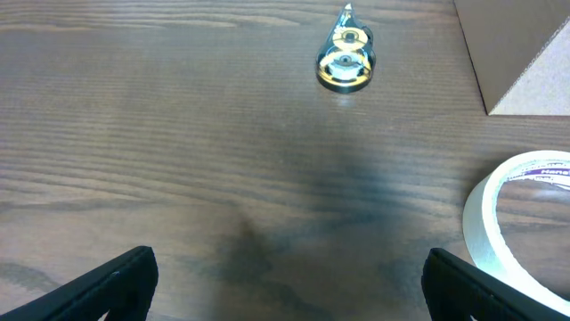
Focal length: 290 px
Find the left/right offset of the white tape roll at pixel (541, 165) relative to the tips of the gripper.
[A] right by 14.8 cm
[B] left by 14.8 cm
A
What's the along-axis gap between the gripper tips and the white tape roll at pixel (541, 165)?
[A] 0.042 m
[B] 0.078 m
B
